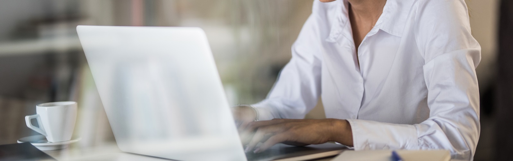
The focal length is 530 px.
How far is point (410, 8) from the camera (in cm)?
143.8
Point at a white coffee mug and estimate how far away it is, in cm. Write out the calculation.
Location: (55, 120)
Opposite edges: (26, 124), (76, 117)
Size in pixels = sqrt((76 - 26)^2 + (124 - 117)^2) = 50 px
Actual size ≈ 10.9 cm
Distance = focal length * actual size / size in pixels = 530 * 10.9 / 50 = 115.5 cm
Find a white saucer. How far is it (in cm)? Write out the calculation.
Location: (46, 143)
Opposite edges: (18, 140), (79, 140)
Size in pixels = 79 - 18 = 61 px
Actual size ≈ 13.1 cm
Distance = focal length * actual size / size in pixels = 530 * 13.1 / 61 = 113.8 cm
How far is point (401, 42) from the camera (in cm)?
148.9
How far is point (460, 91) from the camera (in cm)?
121.3
